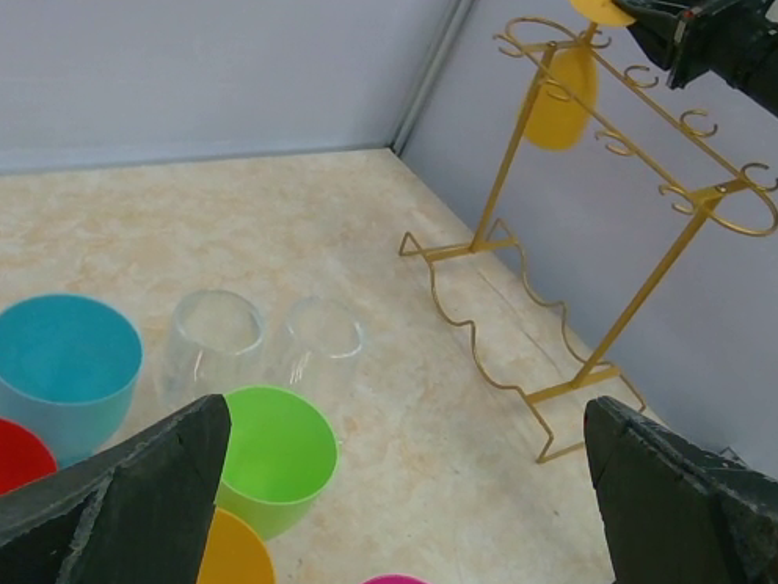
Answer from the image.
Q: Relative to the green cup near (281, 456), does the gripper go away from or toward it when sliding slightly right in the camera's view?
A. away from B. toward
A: A. away from
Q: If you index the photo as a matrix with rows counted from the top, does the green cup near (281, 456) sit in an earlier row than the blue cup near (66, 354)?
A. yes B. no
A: B. no
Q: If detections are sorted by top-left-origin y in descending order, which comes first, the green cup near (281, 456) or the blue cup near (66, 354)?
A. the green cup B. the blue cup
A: A. the green cup
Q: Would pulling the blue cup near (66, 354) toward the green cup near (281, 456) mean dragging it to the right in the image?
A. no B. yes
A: B. yes
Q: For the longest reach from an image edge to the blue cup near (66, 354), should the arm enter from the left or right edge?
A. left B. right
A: B. right
